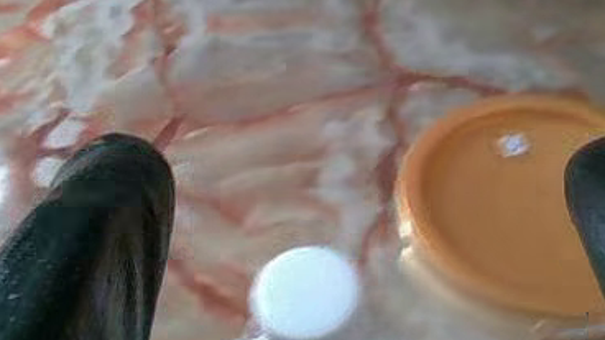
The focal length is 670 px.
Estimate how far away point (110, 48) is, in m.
0.49
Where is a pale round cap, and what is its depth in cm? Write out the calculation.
Location: (304, 296)
Endpoints: (251, 313), (361, 305)
Size in pixels = sqrt((361 - 251)^2 + (313 - 305)^2) = 110 px
True size: about 2.8 cm
Distance from the camera = focal length * true size / size in pixels = 670 * 2.8 / 110 = 17.1 cm
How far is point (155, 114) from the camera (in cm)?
43.5
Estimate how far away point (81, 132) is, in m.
0.43
